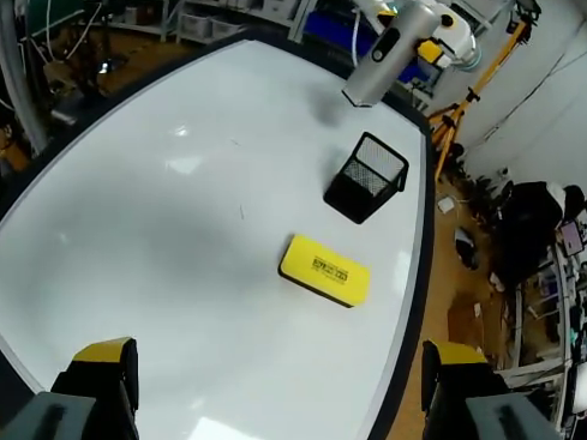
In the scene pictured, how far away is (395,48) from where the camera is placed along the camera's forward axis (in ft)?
0.795

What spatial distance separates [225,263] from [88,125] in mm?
347

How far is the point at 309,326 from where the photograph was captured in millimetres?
272

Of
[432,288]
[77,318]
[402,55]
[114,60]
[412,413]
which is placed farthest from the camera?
[114,60]

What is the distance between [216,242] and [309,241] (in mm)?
109

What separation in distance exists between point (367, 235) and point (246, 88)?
14.58 inches

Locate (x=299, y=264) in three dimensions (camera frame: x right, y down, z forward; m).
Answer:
(0.007, 0.050, 0.284)

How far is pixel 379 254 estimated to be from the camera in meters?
0.358

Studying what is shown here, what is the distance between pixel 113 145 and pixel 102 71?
2171 mm

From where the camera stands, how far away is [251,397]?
21.2cm

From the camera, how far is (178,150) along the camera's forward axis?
1.100ft

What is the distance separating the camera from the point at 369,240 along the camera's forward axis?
36.4cm

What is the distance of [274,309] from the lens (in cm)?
27.0

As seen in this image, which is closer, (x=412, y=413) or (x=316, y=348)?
(x=316, y=348)

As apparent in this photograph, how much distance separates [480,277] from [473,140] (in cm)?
137.5

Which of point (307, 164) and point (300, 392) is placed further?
point (307, 164)

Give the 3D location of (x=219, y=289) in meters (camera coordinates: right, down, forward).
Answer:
(-0.081, 0.076, 0.261)

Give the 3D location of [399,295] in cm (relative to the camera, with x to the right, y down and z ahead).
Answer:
(15.5, 10.7, 33.4)

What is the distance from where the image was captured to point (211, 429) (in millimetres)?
180

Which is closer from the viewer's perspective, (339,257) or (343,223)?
(339,257)

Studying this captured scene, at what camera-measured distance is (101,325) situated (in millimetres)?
194

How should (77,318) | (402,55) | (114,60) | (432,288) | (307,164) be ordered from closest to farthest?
1. (77,318)
2. (402,55)
3. (307,164)
4. (432,288)
5. (114,60)

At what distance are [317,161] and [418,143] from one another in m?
0.350
